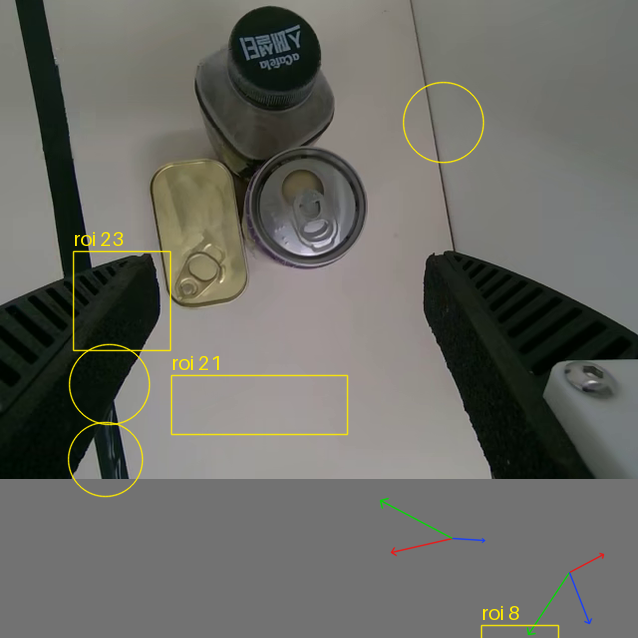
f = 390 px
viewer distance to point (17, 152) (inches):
11.4
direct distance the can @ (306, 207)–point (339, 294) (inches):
6.7
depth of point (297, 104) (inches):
7.1
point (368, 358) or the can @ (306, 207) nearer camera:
can @ (306, 207)
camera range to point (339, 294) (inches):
13.2
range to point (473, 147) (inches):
12.3
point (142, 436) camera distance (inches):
11.7
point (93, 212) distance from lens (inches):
11.7
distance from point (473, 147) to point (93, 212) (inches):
11.9
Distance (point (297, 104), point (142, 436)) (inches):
10.8
